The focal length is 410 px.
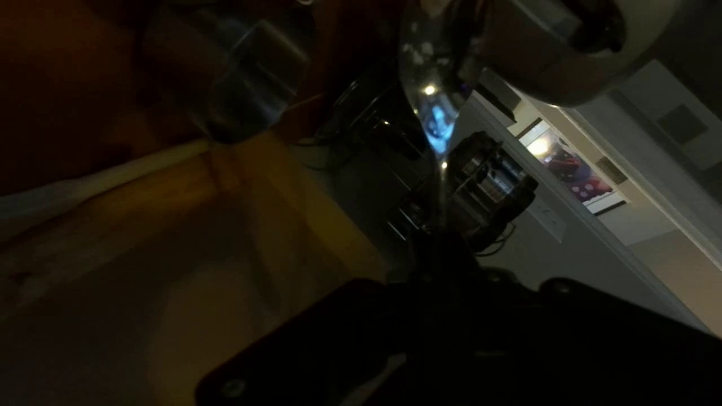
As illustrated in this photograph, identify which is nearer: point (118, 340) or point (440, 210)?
point (440, 210)

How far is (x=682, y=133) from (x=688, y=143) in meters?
0.042

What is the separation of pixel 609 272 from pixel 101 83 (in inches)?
34.46

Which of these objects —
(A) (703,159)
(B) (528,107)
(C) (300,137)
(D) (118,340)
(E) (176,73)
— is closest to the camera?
(E) (176,73)

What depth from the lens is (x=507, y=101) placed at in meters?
2.352

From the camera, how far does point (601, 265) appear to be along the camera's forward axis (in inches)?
31.54

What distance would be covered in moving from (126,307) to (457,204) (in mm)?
313

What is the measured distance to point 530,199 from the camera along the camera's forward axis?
1.447 feet

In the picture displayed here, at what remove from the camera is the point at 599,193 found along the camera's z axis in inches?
96.38

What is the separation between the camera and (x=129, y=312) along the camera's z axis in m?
0.264

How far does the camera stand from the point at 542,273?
0.685 meters

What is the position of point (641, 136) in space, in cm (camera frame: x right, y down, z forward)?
(104.1, -26.0, 155.8)

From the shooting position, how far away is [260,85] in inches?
9.78

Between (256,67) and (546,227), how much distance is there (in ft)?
2.230

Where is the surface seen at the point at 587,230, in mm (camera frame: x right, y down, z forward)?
(457, 52, 848)

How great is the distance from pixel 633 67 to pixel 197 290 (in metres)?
0.316

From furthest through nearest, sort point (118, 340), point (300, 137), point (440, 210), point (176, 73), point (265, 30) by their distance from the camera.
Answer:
point (300, 137) → point (118, 340) → point (265, 30) → point (176, 73) → point (440, 210)

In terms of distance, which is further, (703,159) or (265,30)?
(703,159)

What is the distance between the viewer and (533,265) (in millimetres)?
683

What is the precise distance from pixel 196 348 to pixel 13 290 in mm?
107

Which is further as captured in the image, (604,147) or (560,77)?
(604,147)

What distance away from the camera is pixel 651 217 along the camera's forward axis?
2.222 meters

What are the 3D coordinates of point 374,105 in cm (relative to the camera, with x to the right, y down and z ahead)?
(1.1, -11.1, 45.5)
